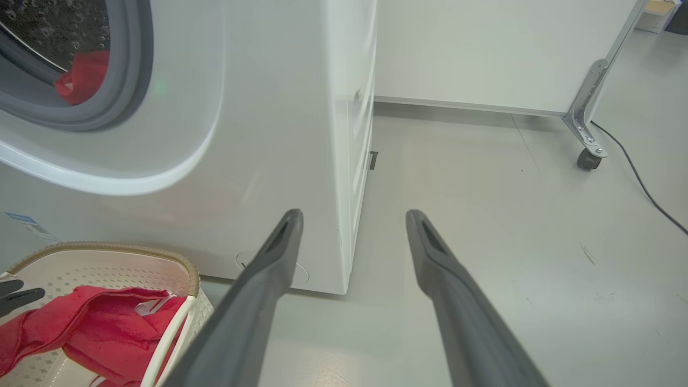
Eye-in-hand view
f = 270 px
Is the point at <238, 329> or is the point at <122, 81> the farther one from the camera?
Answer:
The point at <122, 81>
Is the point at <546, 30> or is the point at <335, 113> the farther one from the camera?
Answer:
The point at <546, 30>
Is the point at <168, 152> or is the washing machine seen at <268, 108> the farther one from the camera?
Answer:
The point at <168, 152>
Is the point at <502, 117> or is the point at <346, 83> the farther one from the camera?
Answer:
The point at <502, 117>
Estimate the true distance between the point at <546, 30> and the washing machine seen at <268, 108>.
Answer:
74.3 cm
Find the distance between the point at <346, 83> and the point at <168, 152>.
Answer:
19.5 cm
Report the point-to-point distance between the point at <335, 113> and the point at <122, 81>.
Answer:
18.9 cm
